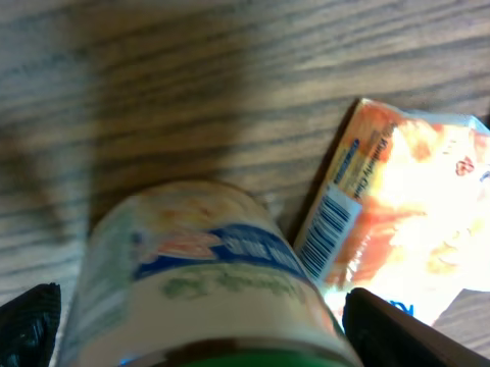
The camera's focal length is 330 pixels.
Q1. tcp to the barcode at pixel (328,232) along the approach axis, how far
Use centimeters.
A1. 1.5 cm.

Q2. What left/right and up/down correction puts the barcode at pixel (328,232) dead ahead of the jaws, in centimeters?
A2. Right by 3.8 cm / up by 1.4 cm.

